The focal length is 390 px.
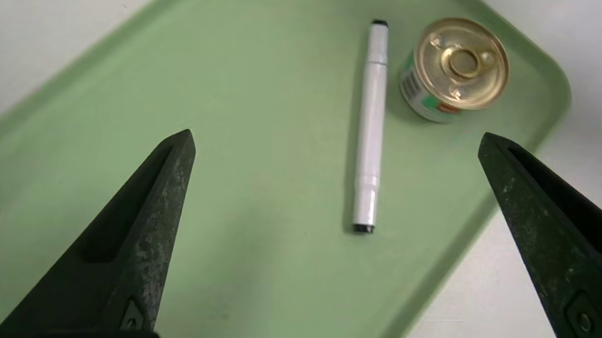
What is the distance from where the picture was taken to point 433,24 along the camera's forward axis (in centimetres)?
25.2

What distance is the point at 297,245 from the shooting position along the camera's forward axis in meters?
0.246

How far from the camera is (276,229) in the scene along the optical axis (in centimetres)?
24.7

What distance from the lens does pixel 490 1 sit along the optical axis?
0.306 meters

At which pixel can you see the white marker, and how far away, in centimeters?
[370,124], 25.4 centimeters

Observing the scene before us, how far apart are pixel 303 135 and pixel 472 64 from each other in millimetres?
122

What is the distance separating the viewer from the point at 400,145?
26.7 centimetres

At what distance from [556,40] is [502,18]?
5.5 cm

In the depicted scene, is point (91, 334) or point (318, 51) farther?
point (318, 51)

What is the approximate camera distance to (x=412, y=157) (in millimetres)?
266

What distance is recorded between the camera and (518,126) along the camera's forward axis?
0.280 meters

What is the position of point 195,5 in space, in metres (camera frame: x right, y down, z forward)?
(-0.077, -0.120, 0.280)

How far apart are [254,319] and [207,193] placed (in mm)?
82

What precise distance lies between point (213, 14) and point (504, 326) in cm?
29.1

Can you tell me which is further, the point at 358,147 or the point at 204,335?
the point at 358,147

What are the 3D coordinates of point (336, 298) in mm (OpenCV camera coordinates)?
(22, 80, 240)

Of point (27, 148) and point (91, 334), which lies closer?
point (91, 334)

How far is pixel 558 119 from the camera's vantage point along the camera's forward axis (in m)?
0.279

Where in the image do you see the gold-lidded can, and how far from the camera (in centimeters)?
(456, 68), 24.8 centimeters
